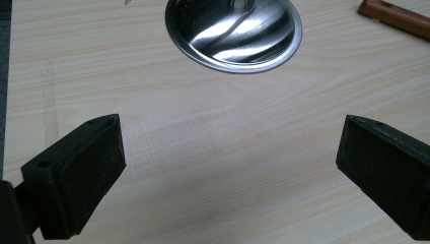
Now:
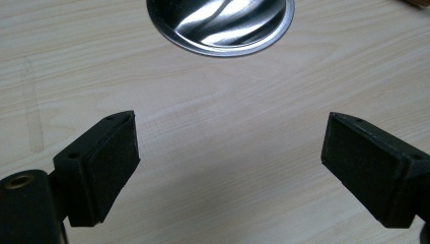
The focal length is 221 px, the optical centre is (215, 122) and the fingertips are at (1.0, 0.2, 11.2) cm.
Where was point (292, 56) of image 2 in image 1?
[299, 77]
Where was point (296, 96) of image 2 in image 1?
[302, 114]
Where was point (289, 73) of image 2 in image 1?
[296, 93]
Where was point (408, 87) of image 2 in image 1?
[406, 114]
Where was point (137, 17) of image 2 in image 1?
[155, 30]
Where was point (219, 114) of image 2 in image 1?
[229, 126]
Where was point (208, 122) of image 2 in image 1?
[218, 133]
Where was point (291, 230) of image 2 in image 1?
[293, 242]
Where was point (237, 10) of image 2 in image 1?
[249, 30]
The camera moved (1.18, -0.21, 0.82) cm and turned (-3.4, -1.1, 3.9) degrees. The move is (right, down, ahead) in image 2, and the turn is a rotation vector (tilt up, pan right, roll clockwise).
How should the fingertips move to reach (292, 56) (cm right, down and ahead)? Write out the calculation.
Match in image 1: (299, 77)
Lens distortion: small
With the camera's turn undone = (299, 77) rotated by (3.4, 1.1, -3.9) degrees = (301, 57)
Disparity in x = 301 - 292 = 9 px, too small to triangulate
Estimated depth ≈ 20.2 cm
Right of the camera = (x - centre x) × depth / focal length = (292 - 215) × 20.2 / 221 = 7.0 cm
Down from the camera = (y - centre y) × depth / focal length = (56 - 122) × 20.2 / 221 = -6.0 cm
Offset = (right, down, depth) - fingertips = (7.0, -6.0, 20.2) - (1.0, 0.2, 11.2) = (6.0, -6.2, 9.0) cm
Between the fingers? no
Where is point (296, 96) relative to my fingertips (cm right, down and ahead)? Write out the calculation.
Match in image 1: (302, 114)
Lens distortion: small
With the camera's turn undone = (302, 114) rotated by (3.4, 1.1, -3.9) degrees = (306, 95)
Disparity in x = 306 - 296 = 10 px
Pixels from centre = 306 - 215 = 91 px
Depth = (focal length × move right - pixels from centre × move ahead) / disparity = (221 × 1.18 - 91 × 0.82) / 10 = (260.78 - 74.62) / 10 = 186.16 / 10 = 18.6 cm
Right of the camera = (x - centre x) × depth / focal length = (296 - 215) × 18.6 / 221 = 6.8 cm
Down from the camera = (y - centre y) × depth / focal length = (96 - 122) × 18.6 / 221 = -2.2 cm
Offset = (right, down, depth) - fingertips = (6.8, -2.2, 18.6) - (1.0, 0.2, 11.2) = (5.8, -2.4, 7.4) cm
Between the fingers? no
